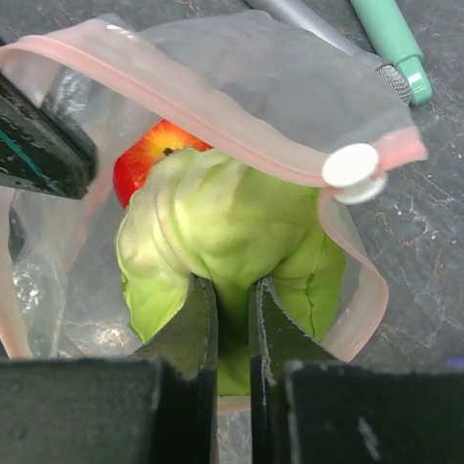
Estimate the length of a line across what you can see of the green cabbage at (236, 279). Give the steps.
Real size ≈ 8.5 cm
Edges: (118, 232), (334, 318)
Apparent size = √((334 − 118)² + (318 − 232)²) = 232 px
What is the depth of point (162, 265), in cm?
14.1
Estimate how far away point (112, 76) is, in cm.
9.7
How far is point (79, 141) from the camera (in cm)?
11.5
